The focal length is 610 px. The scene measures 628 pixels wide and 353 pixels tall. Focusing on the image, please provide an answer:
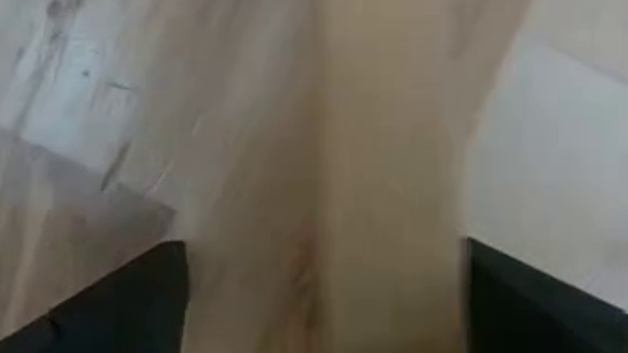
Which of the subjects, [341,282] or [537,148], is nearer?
[341,282]

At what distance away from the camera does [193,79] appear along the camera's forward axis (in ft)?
0.353

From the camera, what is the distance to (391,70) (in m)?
0.103

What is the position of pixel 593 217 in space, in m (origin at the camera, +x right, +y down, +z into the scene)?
(0.053, 0.008, 0.121)

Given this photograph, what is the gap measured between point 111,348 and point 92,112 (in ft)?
0.168

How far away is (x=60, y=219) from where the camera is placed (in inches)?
4.12

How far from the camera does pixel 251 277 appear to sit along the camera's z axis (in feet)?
0.363

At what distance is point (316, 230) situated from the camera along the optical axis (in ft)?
0.368

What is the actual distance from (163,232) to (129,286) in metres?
0.025

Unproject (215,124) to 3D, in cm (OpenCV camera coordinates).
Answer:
(-1.8, -0.9, 10.8)

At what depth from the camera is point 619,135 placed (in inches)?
4.77

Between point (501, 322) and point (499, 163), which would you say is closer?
point (501, 322)

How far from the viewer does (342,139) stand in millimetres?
101

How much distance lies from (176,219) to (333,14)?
0.045m

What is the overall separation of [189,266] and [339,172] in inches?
1.29

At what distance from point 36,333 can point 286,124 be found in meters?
0.057

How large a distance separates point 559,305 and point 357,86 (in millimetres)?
45

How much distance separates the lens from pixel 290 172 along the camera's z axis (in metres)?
0.111

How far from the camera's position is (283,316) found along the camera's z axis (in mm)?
112

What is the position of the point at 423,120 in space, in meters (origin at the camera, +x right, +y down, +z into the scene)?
(0.018, -0.009, 0.102)

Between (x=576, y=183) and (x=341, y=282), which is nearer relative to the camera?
(x=341, y=282)
